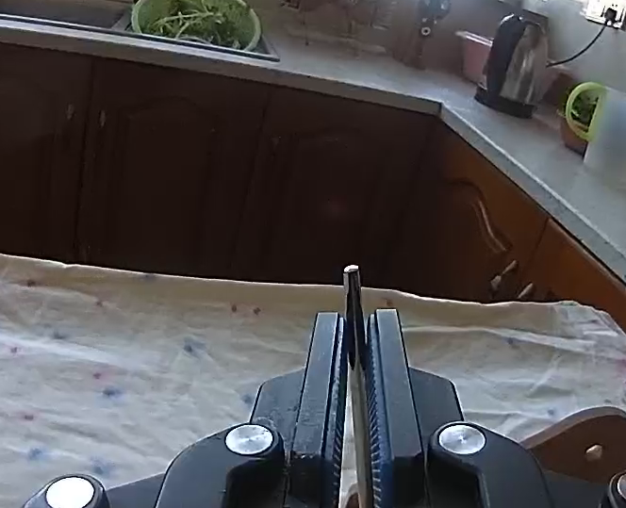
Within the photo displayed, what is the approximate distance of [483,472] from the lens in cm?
7.3

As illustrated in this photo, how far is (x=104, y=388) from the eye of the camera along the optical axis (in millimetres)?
364

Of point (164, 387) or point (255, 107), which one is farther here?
point (255, 107)

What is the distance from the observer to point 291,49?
128.2 cm

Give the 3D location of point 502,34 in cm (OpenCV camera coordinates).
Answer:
(42.0, -48.3, 118.3)

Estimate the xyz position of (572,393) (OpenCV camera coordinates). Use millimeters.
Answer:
(225, 129, 469)

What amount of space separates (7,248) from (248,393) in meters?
0.997

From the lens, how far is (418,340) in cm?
48.3

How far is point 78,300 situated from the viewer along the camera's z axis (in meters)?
0.420

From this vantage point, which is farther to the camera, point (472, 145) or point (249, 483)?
point (472, 145)

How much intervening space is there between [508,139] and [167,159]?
0.672 metres

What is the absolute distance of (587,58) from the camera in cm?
147.3

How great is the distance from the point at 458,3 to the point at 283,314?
141.8 cm

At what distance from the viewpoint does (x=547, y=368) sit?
495 millimetres

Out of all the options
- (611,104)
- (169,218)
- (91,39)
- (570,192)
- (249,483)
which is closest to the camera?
(249,483)

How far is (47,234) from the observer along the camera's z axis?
3.829ft

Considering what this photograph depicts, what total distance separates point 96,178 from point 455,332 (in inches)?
34.48

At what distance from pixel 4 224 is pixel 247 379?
969mm

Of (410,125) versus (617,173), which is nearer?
(617,173)

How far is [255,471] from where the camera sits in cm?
7.7

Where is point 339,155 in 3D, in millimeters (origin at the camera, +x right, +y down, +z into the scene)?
(56, -204, 1206)

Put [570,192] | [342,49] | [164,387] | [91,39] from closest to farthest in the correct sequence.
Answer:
[164,387] < [570,192] < [91,39] < [342,49]

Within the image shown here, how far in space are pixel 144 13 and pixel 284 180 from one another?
20.04 inches
